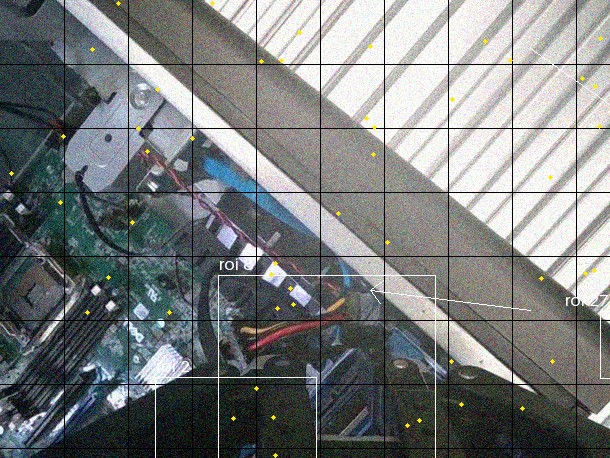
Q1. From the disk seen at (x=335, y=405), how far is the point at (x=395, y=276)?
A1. 6.9 cm

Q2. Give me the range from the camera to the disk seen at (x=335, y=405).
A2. 17.2 cm

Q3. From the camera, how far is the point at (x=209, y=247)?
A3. 25.2 cm

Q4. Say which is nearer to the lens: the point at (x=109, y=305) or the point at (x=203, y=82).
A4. the point at (x=203, y=82)

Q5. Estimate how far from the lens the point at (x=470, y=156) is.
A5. 31.7 cm

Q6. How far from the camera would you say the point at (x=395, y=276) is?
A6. 15.3 cm

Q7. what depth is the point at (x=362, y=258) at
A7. 15.6 cm

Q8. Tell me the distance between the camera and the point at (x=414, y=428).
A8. 7.5 cm

